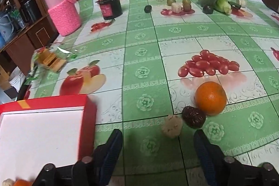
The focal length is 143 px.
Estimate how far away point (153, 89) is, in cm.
17.3
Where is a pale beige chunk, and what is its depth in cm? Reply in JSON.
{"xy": [172, 125], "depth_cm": 13.2}
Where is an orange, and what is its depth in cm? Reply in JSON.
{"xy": [210, 98], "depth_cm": 12.8}
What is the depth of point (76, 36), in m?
0.301
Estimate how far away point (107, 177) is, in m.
0.073
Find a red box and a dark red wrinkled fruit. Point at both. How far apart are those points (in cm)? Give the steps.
Red box: at (89, 123), depth: about 13.8 cm
Dark red wrinkled fruit: at (193, 117), depth: about 13.3 cm
Offset in the image plane: about 10.8 cm
Depth offset = 13.8 - 13.3 = 0.5 cm
Straight-line distance = sqrt(offset in the image plane^2 + depth offset^2) = sqrt(10.8^2 + 0.5^2) = 10.8 cm
